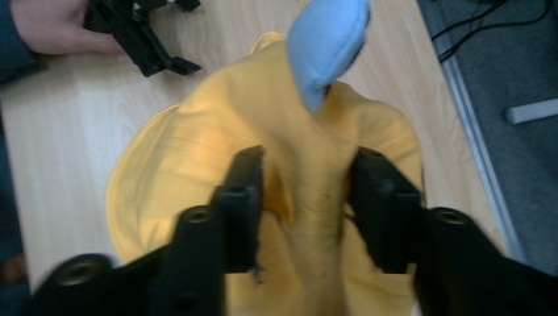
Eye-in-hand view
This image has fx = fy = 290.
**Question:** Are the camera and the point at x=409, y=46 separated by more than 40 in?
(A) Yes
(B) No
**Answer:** (B)

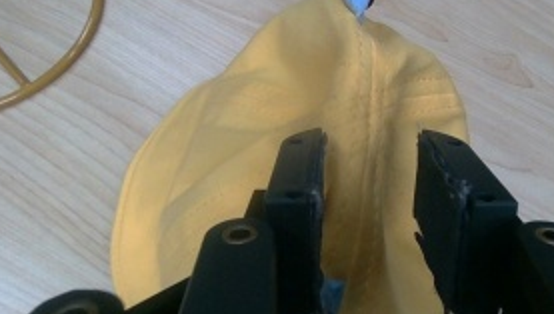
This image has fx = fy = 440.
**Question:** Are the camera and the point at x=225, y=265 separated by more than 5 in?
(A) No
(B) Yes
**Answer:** (A)

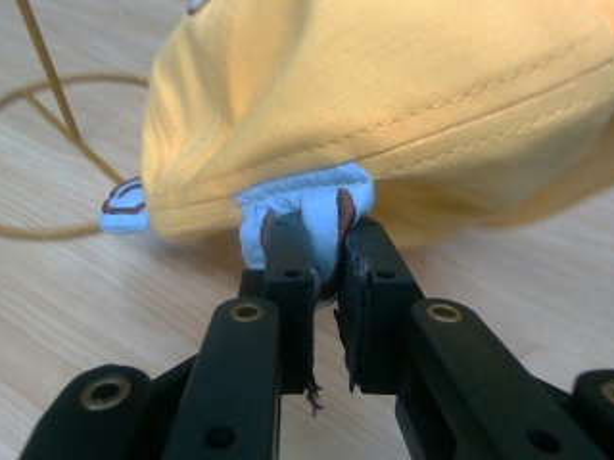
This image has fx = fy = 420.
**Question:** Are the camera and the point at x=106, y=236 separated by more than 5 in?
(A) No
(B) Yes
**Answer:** (B)

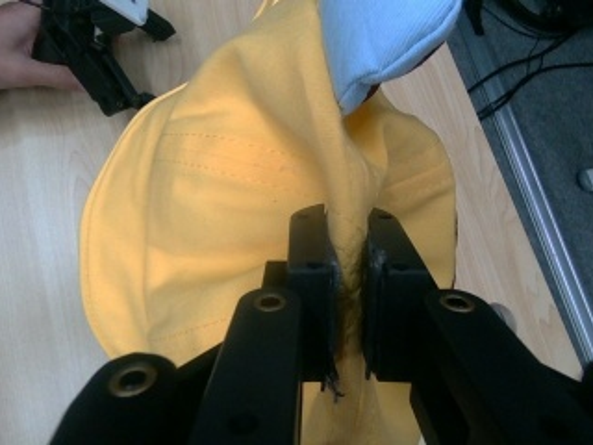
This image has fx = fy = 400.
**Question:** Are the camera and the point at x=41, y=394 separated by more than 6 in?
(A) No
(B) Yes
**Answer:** (B)

